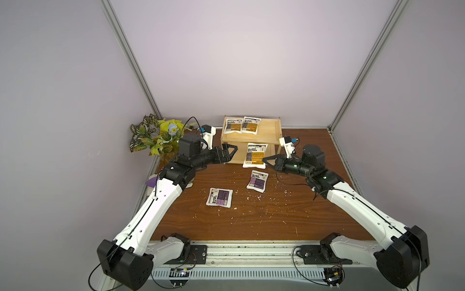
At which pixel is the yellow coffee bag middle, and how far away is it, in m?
(250, 124), 0.930 m
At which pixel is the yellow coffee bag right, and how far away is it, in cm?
(232, 125), 93.3 cm
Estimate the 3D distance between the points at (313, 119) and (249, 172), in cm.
60.6
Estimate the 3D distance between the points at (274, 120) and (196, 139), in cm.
56.2
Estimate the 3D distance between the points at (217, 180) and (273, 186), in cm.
31.2
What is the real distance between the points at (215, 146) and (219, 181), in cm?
41.4
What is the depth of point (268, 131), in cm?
91.9
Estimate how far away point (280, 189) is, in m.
0.95
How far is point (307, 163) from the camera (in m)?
0.59
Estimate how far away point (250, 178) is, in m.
0.98
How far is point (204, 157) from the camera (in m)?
0.61
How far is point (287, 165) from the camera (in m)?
0.65
